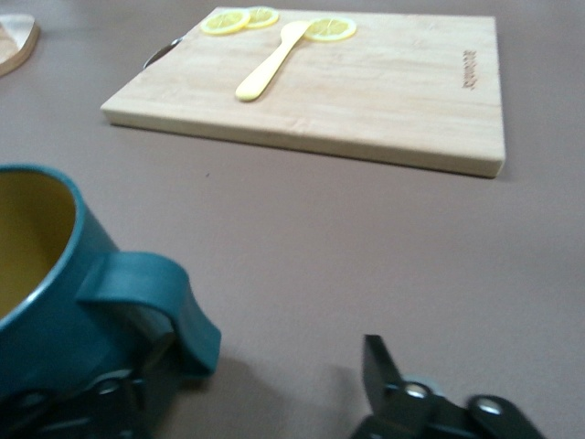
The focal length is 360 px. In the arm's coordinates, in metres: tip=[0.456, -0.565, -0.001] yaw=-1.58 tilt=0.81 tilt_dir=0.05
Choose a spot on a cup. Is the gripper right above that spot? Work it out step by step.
Cup: at (54, 301)
Where the gripper would land: (275, 363)
Error right in the picture ≈ -0.043 m
Error up in the picture ≈ -0.018 m, ignoring height (the point only appears above the landing spot because of the viewpoint)
Picture right, in the arm's axes = (cos(yaw), sin(yaw)) = (cos(-1.58), sin(-1.58)) = (-0.009, -1.000)
Picture up, in the arm's axes = (-sin(yaw), cos(yaw)) = (1.000, -0.009)
Move = error right × picture right + error up × picture up = -0.043 × (-0.009, -1.000) + (-0.018) × (1.000, -0.009) = (-0.018, 0.043) m
New position = tip + move = (0.456, -0.565) + (-0.018, 0.043) = (0.438, -0.522) m
Distance to move = √((-0.018)² + 0.043²) = 0.047 m
Lined up (within 0.02 m)? 0.047 ≥ 0.02, so no
